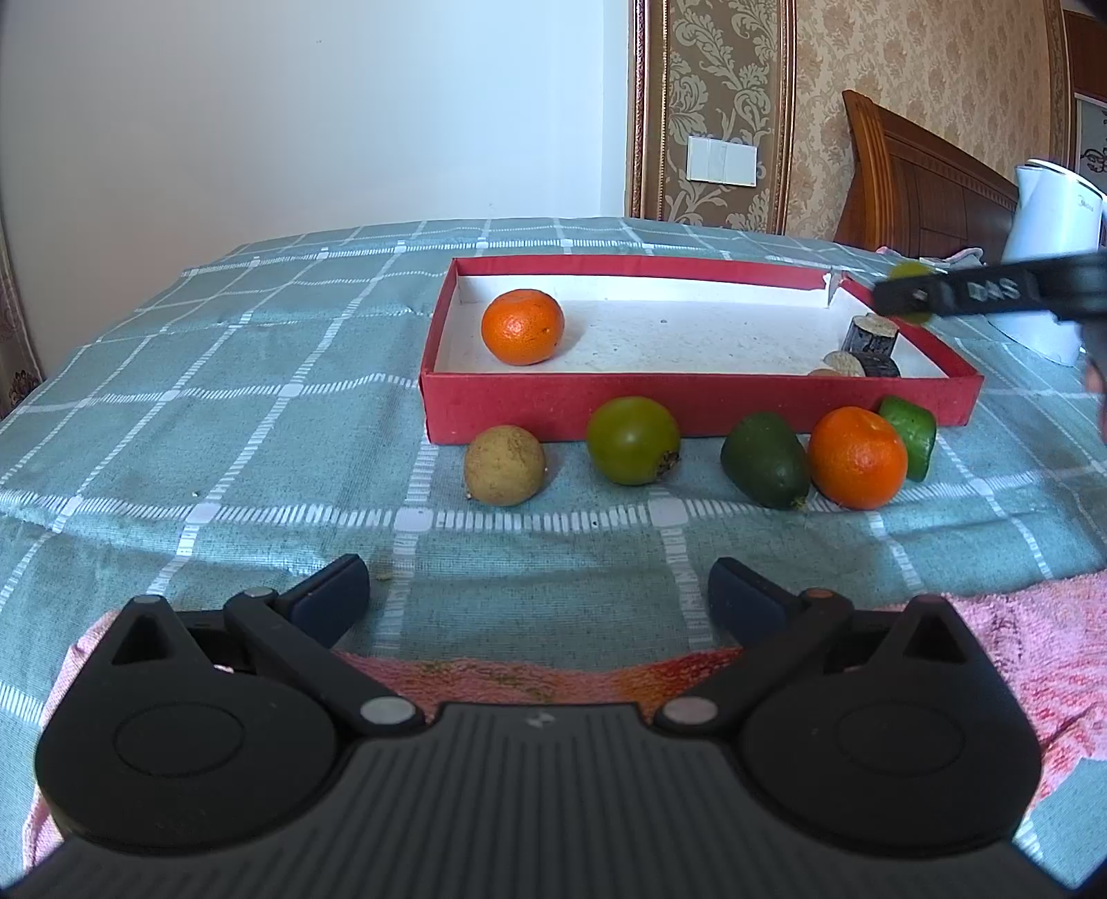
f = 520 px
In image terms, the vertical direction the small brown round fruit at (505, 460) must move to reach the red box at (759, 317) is up.
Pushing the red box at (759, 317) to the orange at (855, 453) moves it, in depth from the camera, closer
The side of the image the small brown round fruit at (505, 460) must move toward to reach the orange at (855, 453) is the right.
